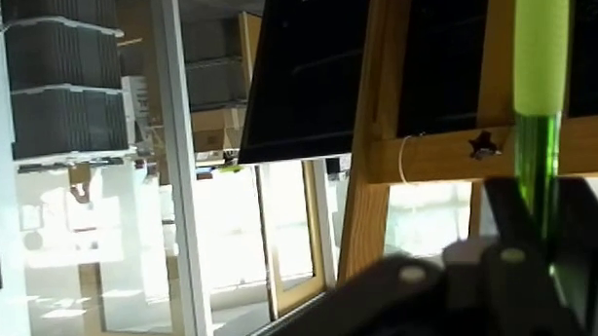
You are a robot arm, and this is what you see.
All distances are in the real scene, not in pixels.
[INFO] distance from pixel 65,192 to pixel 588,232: 4.1 m
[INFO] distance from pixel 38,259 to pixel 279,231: 1.9 m
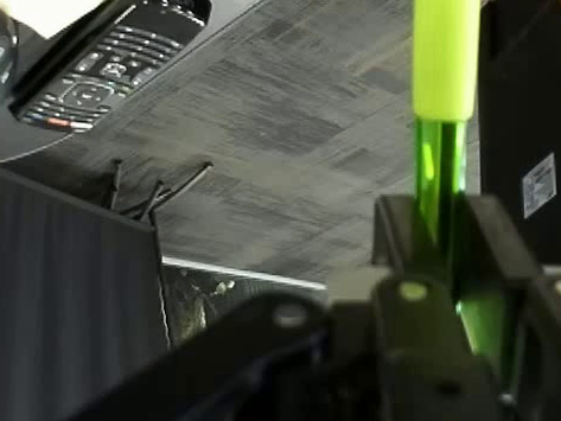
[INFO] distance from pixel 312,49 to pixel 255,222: 1.2 m
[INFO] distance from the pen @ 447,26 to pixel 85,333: 2.5 m
